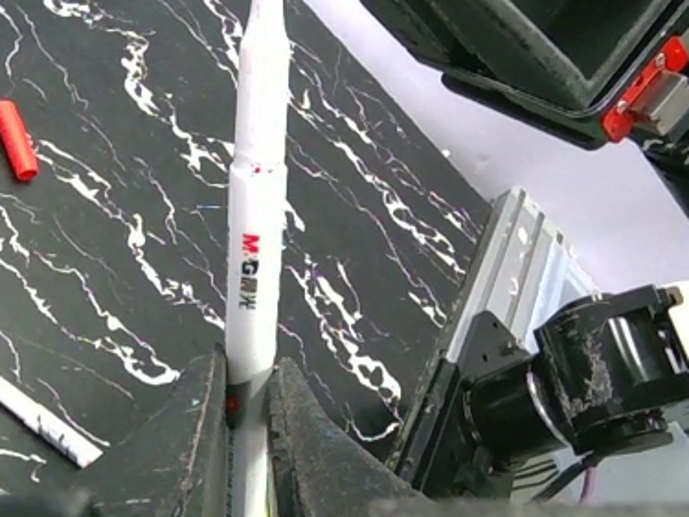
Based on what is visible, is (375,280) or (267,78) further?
(375,280)

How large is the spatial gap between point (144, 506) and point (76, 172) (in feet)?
1.102

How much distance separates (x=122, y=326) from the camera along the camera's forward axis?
35.0 cm

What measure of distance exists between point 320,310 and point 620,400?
17.7 cm

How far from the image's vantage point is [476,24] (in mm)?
127

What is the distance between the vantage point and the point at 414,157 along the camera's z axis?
632mm

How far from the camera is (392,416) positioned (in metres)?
0.456

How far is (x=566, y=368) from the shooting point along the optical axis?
426mm

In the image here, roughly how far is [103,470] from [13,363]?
24.7cm

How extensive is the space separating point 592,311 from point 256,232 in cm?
33.6

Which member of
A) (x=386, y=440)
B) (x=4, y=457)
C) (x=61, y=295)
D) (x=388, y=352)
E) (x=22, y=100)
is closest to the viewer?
(x=4, y=457)

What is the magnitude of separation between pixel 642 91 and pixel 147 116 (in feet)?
1.146

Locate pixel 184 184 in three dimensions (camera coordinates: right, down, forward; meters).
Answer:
(-0.096, -0.044, 0.428)

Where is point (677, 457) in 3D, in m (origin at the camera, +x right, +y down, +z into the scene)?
(0.304, 0.183, 0.694)

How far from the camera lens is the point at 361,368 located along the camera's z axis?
45.8cm

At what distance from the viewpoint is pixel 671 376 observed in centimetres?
39.7

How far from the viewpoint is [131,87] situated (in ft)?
1.430

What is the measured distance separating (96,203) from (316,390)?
0.542 feet

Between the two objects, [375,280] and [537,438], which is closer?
[537,438]

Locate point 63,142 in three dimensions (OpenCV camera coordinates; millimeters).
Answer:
(-153, -63, 380)

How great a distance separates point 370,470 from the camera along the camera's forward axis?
0.089 m

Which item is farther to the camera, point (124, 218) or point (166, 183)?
point (166, 183)

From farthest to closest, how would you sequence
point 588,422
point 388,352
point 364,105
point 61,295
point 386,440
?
point 364,105 > point 388,352 > point 386,440 > point 588,422 > point 61,295
